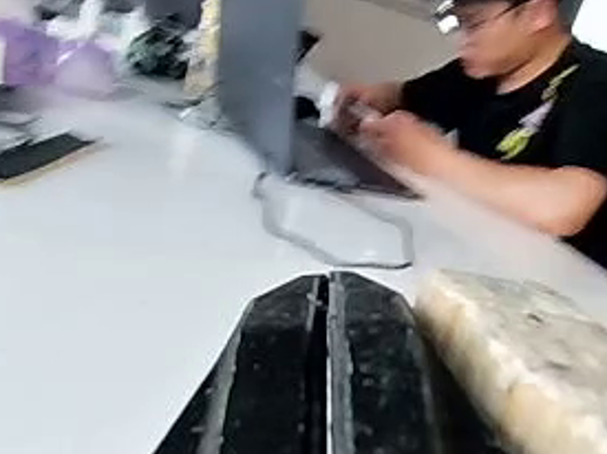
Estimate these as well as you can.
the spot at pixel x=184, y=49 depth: 1.211 metres
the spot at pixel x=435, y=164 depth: 1.102 metres
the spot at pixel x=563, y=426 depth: 0.067 metres
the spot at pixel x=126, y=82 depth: 1.092 metres
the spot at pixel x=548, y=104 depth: 1.158 metres
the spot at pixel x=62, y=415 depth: 0.366 metres
